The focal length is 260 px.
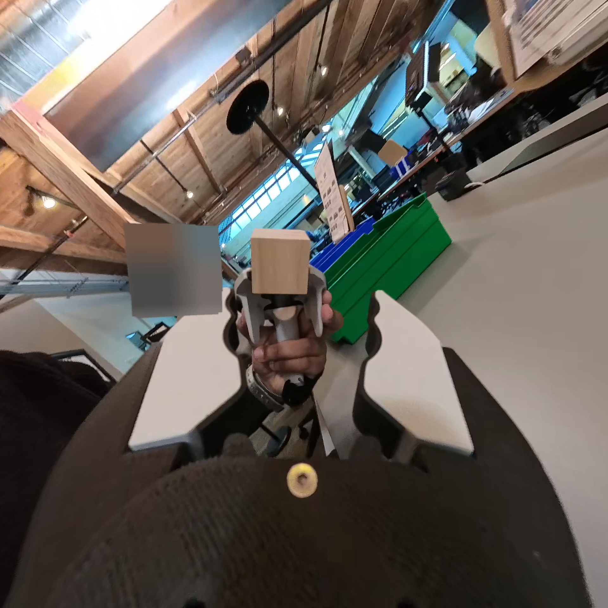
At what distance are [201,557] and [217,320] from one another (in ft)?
0.234

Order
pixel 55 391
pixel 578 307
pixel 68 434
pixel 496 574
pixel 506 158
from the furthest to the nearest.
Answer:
1. pixel 506 158
2. pixel 55 391
3. pixel 68 434
4. pixel 578 307
5. pixel 496 574

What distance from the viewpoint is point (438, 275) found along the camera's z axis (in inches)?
16.00

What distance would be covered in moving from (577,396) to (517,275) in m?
0.157

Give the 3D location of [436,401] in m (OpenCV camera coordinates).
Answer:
(0.037, 0.027, 0.071)

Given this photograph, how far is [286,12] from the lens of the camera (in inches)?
131.96

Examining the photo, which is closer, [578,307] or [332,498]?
[332,498]

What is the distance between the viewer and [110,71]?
192.9 cm

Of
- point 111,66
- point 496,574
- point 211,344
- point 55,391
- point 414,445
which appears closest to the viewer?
point 496,574

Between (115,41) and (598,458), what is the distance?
2.779 metres

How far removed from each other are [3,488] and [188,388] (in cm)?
24.6

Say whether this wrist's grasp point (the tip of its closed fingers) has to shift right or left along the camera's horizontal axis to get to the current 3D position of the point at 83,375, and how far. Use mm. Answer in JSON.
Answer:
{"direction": "left", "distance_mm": 295}

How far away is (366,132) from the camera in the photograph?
8.364ft

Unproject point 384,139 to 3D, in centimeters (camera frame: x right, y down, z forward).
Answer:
(80.1, -164.4, 254.5)

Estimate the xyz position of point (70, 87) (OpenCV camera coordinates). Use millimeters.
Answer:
(-1662, -1541, 1816)

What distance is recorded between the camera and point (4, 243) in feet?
9.192

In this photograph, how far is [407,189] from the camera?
9.284 ft

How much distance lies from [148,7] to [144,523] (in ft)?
8.963

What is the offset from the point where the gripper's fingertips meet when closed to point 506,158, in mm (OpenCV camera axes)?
(488, -344, 469)

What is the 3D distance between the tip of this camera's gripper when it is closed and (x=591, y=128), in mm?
593

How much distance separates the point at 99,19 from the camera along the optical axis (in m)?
1.533

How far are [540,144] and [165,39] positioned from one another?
2.734m

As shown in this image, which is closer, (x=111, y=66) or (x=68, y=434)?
(x=68, y=434)

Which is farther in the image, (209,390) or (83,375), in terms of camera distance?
(83,375)

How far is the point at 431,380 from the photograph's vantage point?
3.05 inches

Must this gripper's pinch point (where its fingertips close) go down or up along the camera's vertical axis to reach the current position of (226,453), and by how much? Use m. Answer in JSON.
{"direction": "down", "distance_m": 0.041}

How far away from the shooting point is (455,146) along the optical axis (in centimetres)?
210.3
